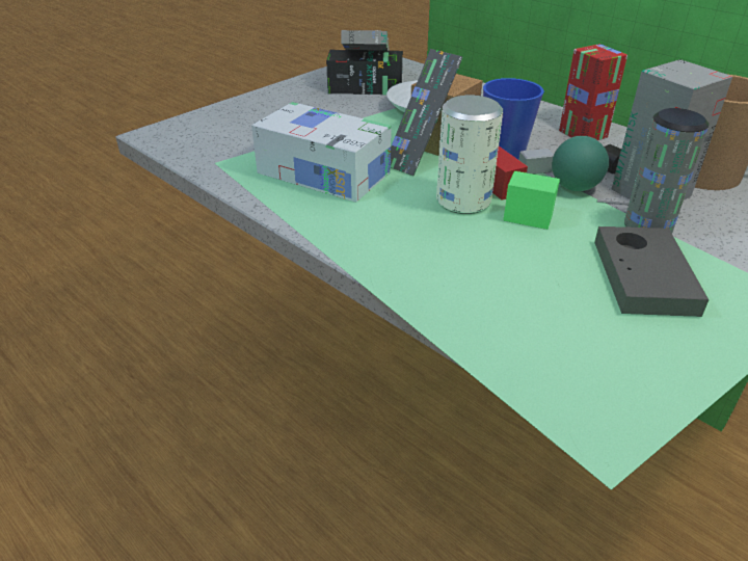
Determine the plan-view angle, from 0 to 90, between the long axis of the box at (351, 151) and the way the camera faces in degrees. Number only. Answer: 60
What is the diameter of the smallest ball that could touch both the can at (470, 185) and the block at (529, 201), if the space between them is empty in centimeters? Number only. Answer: 2.1
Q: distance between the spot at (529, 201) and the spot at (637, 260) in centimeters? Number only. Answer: 13.4
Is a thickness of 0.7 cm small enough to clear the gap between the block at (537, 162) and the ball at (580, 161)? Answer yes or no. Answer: Yes
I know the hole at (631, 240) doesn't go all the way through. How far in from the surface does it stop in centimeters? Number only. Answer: 1.6
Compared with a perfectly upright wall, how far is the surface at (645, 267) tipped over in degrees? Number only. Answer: 90
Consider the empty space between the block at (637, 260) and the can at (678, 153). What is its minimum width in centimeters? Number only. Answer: 0.6
